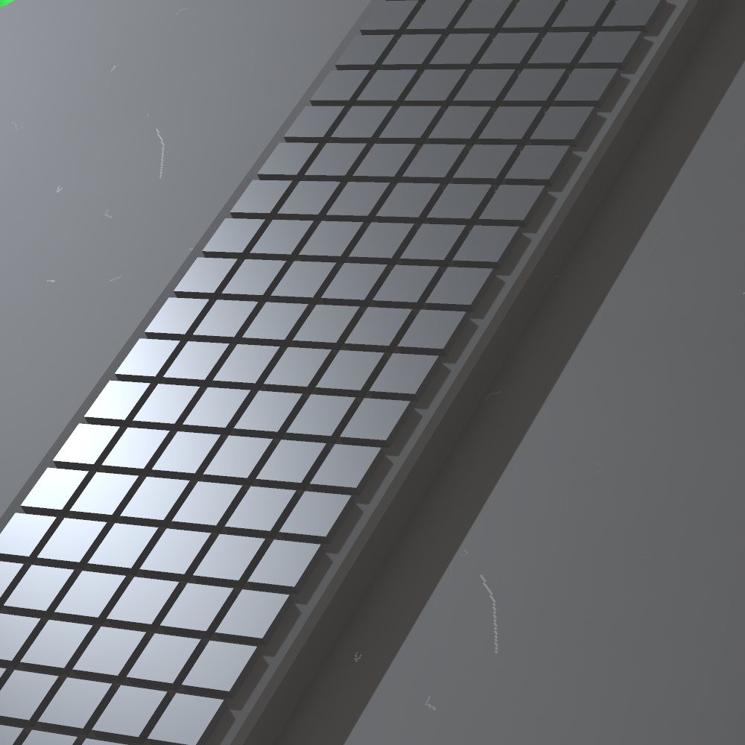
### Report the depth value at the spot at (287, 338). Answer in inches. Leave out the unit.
35.3

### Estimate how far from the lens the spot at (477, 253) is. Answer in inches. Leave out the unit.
35.1

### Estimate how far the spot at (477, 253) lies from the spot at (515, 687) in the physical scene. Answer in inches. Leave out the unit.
6.6

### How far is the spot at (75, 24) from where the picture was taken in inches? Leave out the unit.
44.4

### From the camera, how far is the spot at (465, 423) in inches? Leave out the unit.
33.8

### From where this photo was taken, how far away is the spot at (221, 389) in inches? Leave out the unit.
35.0

